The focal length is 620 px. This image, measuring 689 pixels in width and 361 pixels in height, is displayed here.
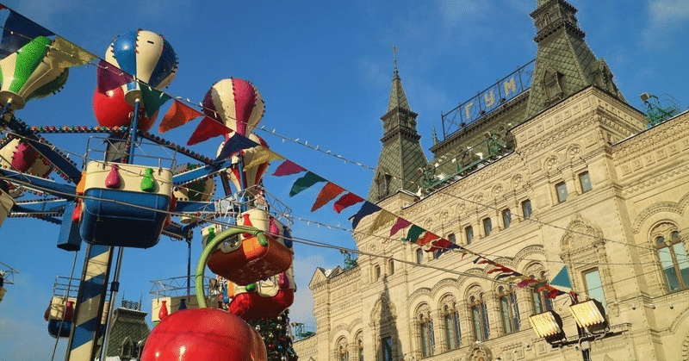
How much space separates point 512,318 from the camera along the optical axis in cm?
2489

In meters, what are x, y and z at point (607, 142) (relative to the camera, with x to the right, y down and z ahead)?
(9.84, -1.42, 23.12)

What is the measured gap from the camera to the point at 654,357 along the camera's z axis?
1958cm

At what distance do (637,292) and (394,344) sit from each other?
12350 millimetres

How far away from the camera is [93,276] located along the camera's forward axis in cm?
1435

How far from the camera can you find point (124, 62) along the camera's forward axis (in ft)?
47.4

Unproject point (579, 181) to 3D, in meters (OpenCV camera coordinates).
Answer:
(8.94, 0.03, 23.56)

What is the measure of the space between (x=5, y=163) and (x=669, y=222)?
20.7 m

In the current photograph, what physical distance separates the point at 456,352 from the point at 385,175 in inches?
435

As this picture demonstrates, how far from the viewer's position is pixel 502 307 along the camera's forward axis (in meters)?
25.5

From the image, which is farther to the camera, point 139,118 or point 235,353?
point 139,118

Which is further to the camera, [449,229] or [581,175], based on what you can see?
[449,229]

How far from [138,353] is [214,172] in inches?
258

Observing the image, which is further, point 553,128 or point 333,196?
point 553,128

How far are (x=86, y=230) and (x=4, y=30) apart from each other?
154 inches

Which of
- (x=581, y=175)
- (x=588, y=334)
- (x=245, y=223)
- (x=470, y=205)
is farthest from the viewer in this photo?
(x=470, y=205)

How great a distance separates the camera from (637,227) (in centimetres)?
2166

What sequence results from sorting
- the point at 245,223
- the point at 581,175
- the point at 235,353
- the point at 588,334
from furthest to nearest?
the point at 581,175 > the point at 588,334 > the point at 245,223 > the point at 235,353

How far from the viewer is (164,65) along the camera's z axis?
589 inches

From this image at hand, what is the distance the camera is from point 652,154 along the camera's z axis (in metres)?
22.1

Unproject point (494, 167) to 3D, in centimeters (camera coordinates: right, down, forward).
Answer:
(659, -57, 2712)

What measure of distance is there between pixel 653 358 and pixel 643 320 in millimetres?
1194

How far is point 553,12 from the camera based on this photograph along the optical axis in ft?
95.7
